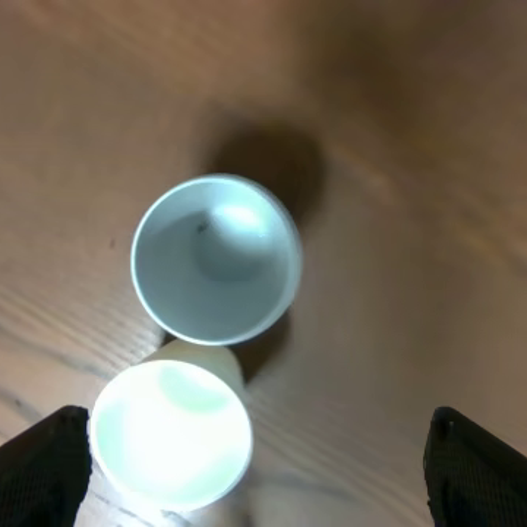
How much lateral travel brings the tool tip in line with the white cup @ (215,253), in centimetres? Left 2.2 cm
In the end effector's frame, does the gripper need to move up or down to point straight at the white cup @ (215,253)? Down
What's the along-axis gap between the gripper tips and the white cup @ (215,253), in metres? 0.199 m
